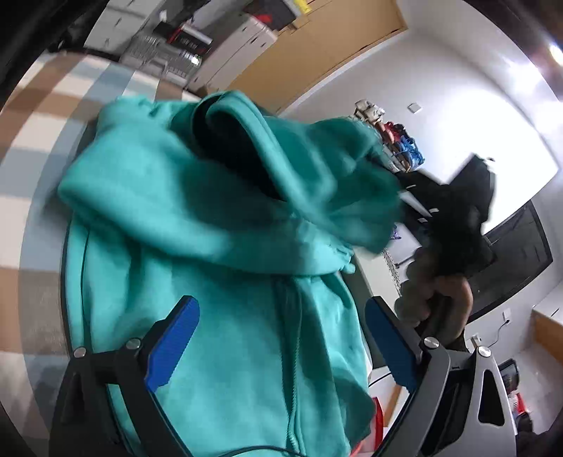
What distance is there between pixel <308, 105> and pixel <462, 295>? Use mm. About 2236 millimeters, straight-line.
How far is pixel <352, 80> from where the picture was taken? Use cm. Roughly 158.9 centimeters.
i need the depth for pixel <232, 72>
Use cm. 103.9 centimeters or so.
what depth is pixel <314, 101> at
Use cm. 182.0 centimeters or so.
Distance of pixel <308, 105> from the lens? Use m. Somewhere near 1.857 meters.
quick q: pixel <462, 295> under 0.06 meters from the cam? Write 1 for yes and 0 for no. 0
